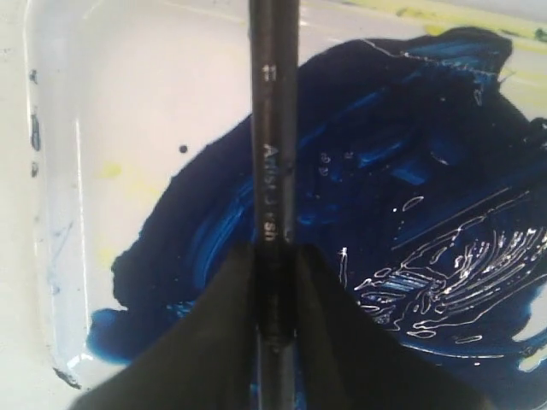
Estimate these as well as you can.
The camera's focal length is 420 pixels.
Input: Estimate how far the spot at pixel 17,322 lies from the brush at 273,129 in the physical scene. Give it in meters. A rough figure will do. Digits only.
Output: 0.18
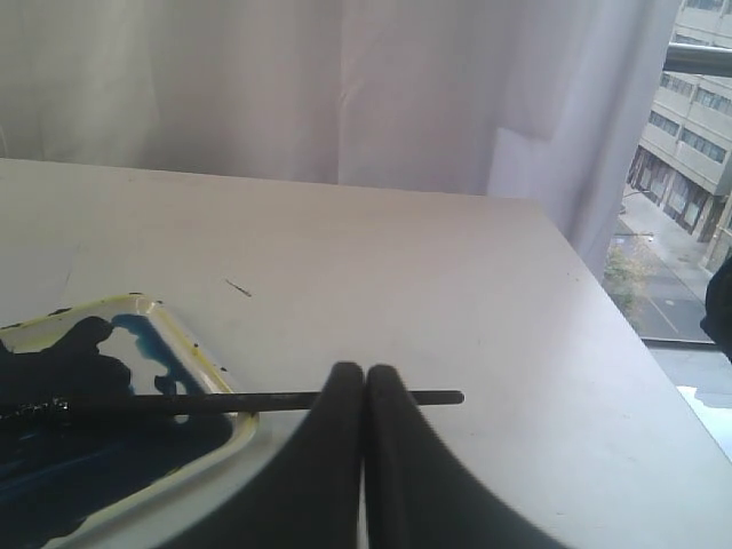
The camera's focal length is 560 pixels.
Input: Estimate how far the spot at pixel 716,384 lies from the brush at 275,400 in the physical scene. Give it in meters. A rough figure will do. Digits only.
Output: 1.64
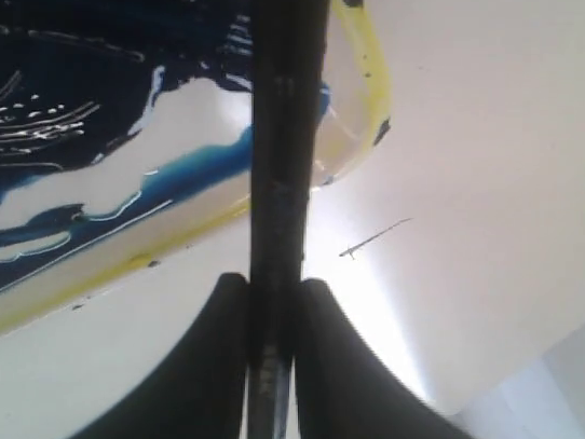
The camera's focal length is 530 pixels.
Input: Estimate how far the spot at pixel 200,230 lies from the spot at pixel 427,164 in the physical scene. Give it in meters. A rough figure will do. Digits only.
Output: 0.10
